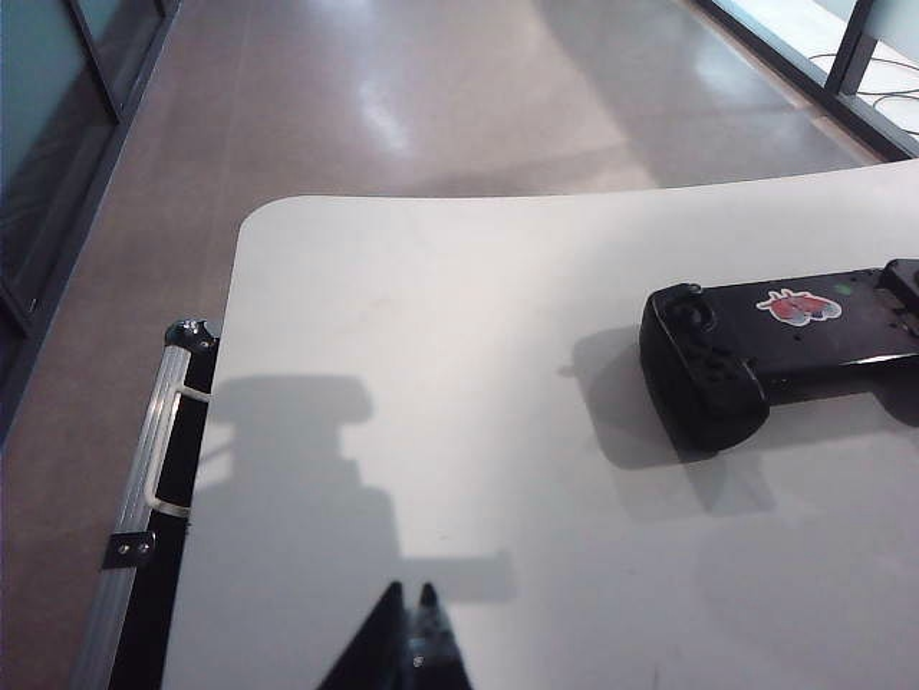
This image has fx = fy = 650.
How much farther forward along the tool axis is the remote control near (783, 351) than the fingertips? approximately 26.9 cm
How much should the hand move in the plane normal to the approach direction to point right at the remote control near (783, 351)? right: 18.8 cm; down: 10.8 cm
